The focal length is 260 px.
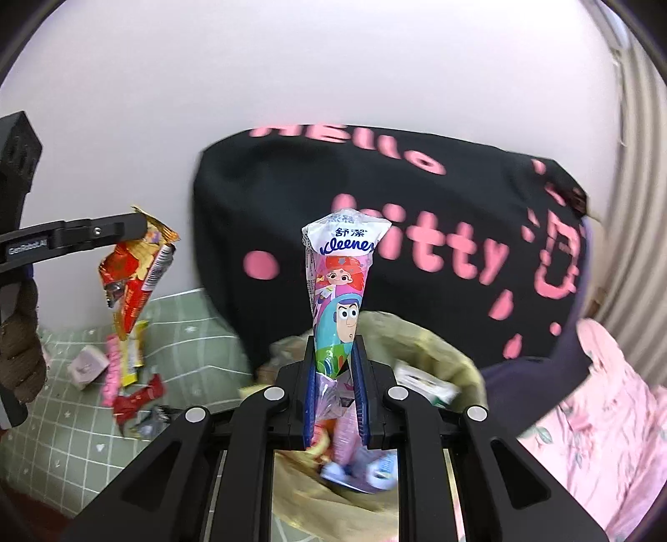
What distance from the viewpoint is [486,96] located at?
1.123ft

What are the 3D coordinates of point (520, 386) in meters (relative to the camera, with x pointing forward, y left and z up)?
(0.486, -0.474, -0.269)

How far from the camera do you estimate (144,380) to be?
0.996 feet

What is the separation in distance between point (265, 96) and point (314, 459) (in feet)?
1.398

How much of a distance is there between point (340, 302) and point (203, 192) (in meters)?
0.264

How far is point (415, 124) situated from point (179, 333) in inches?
19.36

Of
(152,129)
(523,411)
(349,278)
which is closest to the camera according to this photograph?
(349,278)

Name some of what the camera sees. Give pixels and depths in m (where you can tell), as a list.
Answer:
- green checked cloth (63, 438)
- open trash bag (442, 359): 0.232 m
- cartoon-printed Kleenex tissue pack (340, 292): 0.110 m

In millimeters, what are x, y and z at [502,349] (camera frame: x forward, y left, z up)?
(484, -385, -159)

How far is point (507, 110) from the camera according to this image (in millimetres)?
366

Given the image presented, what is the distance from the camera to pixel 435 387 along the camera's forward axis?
0.228 m

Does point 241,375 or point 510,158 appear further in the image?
point 510,158

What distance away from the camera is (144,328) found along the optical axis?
33.6 cm

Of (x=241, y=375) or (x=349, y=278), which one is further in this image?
(x=241, y=375)

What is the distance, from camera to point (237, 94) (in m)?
0.257

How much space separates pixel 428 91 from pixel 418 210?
0.765 feet

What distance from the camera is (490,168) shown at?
369 mm

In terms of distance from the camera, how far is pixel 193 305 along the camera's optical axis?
36.1cm
